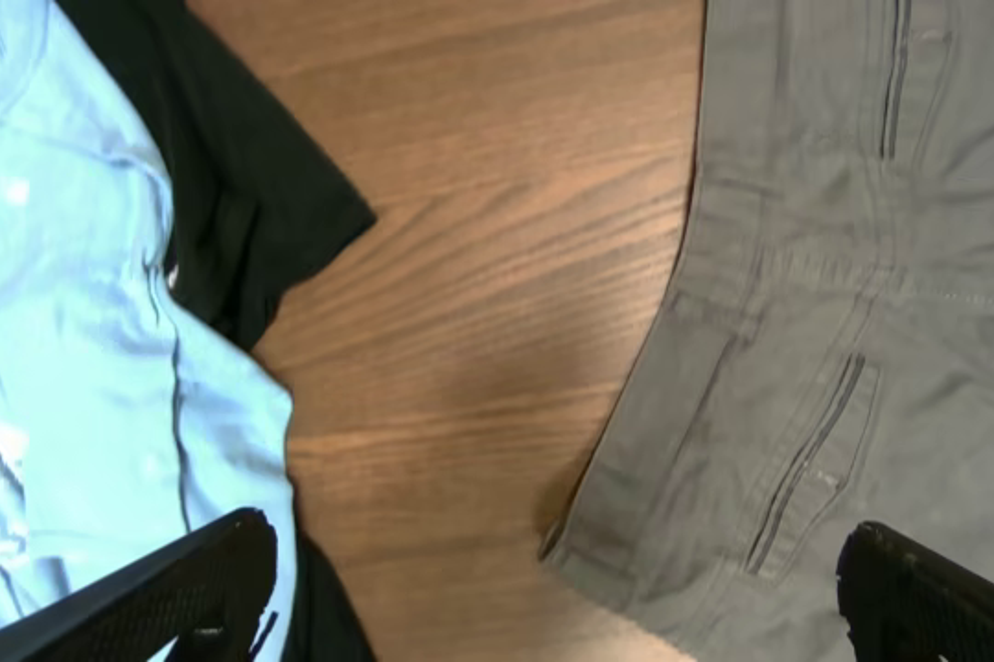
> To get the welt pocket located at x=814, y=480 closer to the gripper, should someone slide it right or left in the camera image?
Left
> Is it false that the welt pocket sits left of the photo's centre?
Yes
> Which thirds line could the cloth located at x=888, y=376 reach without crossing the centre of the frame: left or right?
Right
